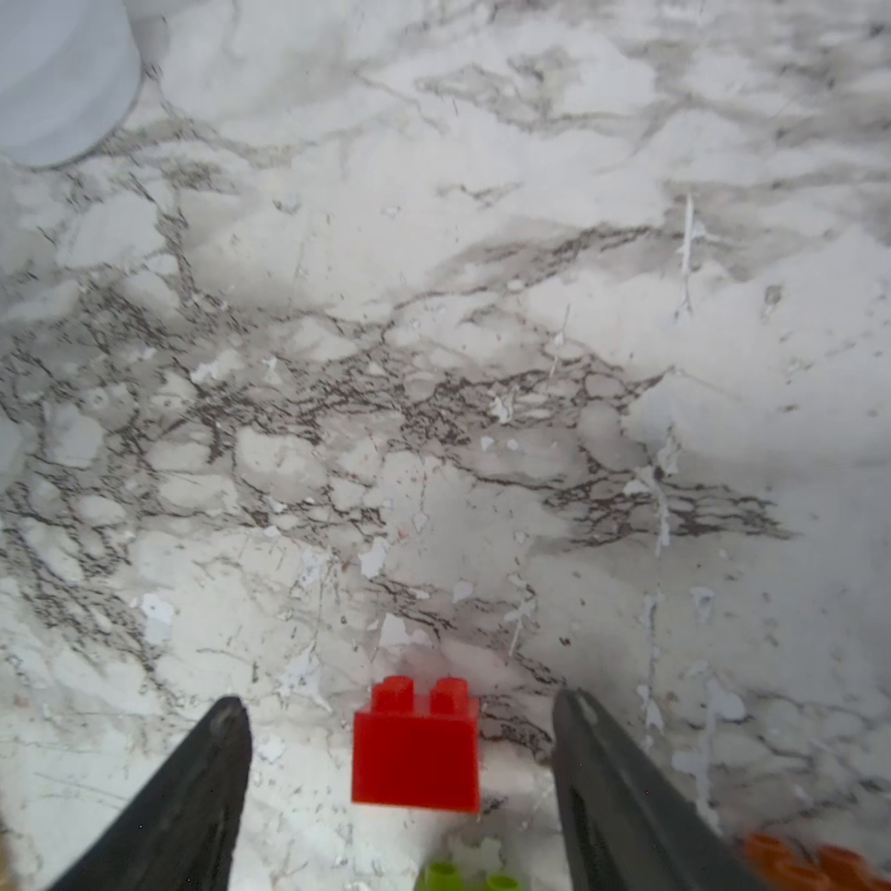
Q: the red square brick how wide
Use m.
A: 0.031 meters
